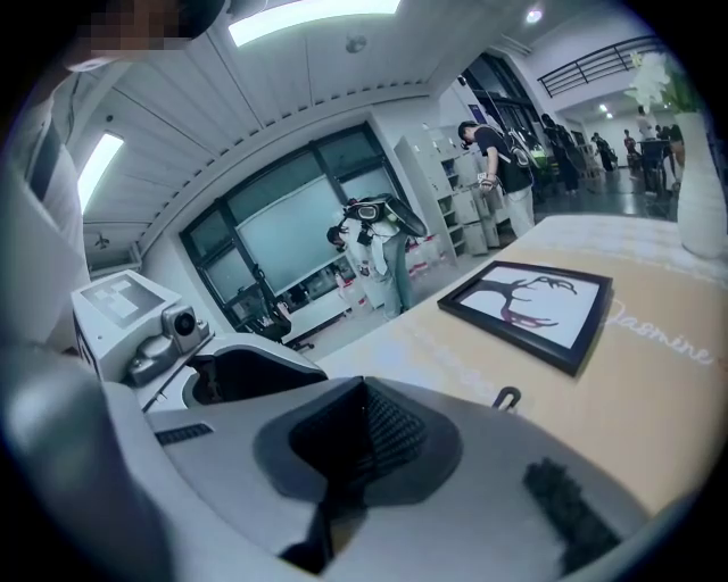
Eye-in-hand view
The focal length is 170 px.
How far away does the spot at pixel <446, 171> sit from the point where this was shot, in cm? I'd say 187.0 centimeters.
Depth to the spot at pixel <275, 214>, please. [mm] 2244 millimeters, roughly.
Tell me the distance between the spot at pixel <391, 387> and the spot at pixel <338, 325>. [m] That's roughly 2.242 meters.
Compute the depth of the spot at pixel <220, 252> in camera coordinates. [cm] The camera is 217.0 centimeters from the spot at pixel <220, 252>.
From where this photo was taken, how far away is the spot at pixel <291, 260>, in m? Somewhere near 2.441 meters.
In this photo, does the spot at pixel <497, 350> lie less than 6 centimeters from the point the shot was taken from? No
